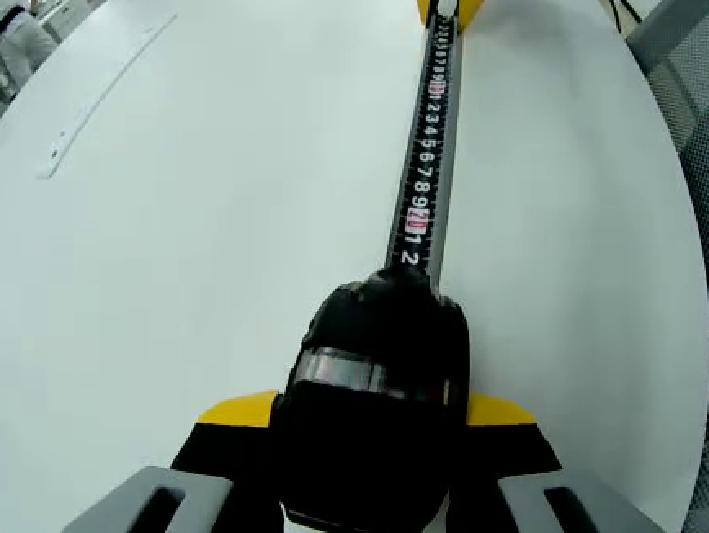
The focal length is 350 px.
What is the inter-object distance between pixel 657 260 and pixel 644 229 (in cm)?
2.2

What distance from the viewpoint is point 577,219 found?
16.7cm

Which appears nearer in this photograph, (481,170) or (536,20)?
(481,170)

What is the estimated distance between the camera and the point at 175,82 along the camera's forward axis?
27.9cm

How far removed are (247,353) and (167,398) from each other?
0.191 feet

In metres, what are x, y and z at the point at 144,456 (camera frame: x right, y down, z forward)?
(-0.123, 0.112, 0.151)

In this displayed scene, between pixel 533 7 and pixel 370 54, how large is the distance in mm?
206

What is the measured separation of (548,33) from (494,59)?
90mm

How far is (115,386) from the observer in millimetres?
169

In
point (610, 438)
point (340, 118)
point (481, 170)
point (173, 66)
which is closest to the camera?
point (610, 438)

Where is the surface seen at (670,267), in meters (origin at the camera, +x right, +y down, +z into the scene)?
(0.191, 0.006, 0.144)

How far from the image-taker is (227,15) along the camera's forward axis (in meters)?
0.33

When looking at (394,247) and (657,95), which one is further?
(657,95)

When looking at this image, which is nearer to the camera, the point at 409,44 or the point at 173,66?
the point at 409,44

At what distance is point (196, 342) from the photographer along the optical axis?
6.83 inches

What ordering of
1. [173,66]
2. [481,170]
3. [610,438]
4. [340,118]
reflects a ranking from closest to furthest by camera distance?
[610,438] → [481,170] → [340,118] → [173,66]

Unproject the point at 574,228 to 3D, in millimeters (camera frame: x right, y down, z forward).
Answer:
(123, -20, 165)

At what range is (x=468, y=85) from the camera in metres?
0.21

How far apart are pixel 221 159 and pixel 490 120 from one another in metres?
0.19

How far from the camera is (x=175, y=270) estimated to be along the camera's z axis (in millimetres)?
193

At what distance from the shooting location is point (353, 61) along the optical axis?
0.796ft

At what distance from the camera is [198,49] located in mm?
299

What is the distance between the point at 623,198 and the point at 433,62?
16.6 cm
